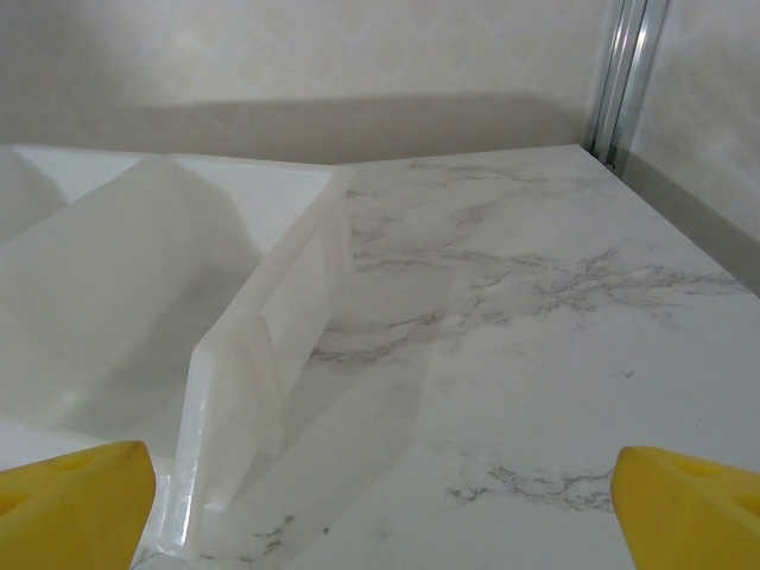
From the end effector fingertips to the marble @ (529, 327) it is 189 mm.
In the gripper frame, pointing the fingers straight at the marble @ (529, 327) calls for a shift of 81 mm right and 57 mm down.
